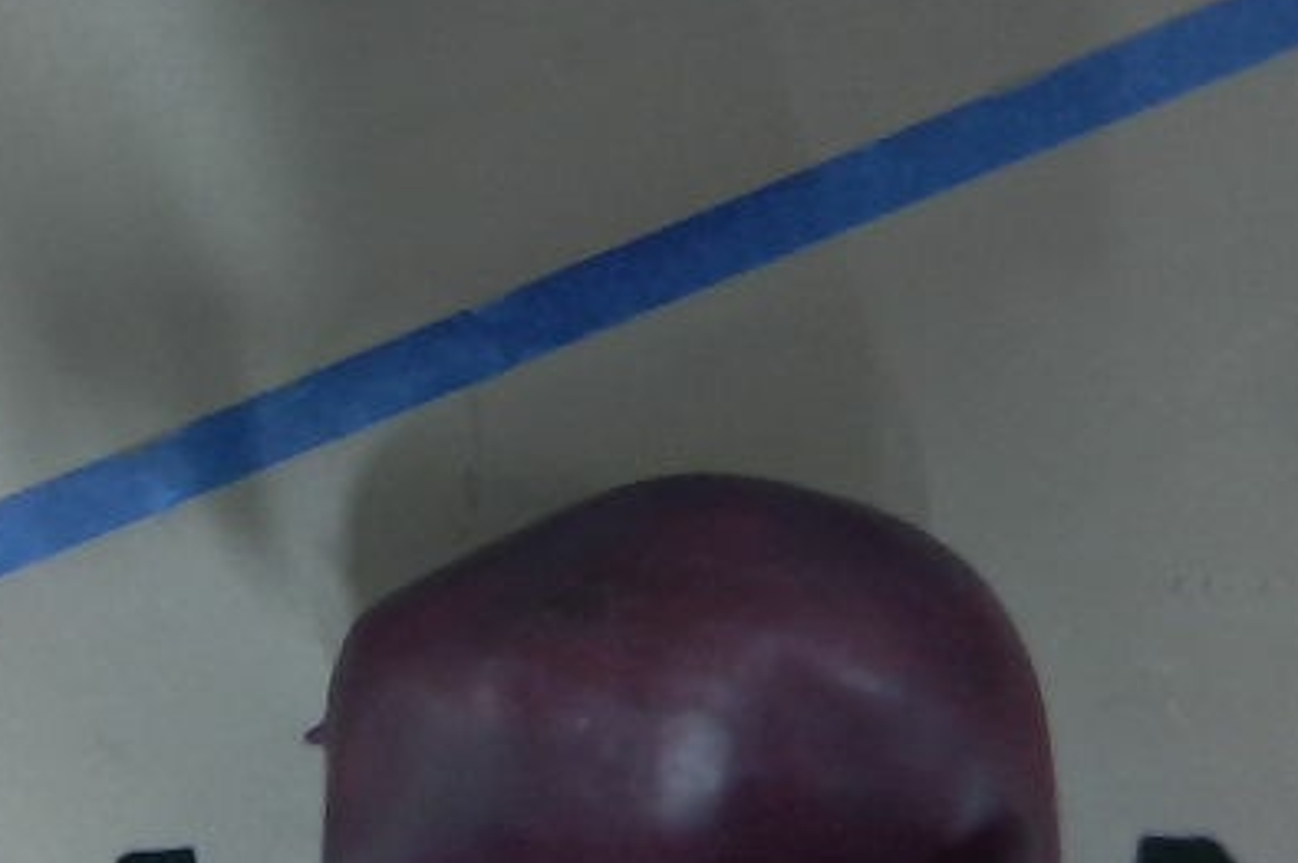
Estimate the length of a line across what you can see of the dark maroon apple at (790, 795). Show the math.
Actual size ≈ 8.0 cm
Endpoints: (327, 795), (1052, 795)
Size in the image = 1052 − 327 = 725 px
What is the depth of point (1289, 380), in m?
0.209
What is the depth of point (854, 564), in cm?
16.5
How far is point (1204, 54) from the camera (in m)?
0.197
